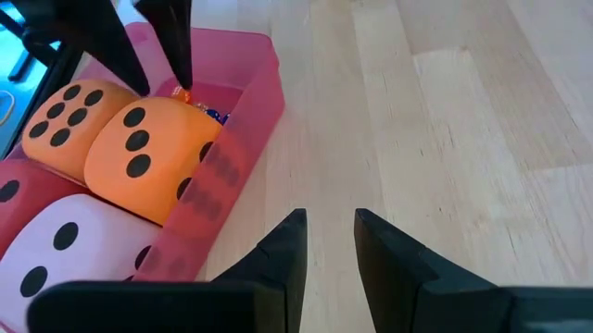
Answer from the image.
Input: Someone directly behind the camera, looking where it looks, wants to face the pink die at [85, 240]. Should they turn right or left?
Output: Left.
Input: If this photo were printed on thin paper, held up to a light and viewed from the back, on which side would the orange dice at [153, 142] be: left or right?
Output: Right.
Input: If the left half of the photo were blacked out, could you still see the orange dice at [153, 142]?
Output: No.
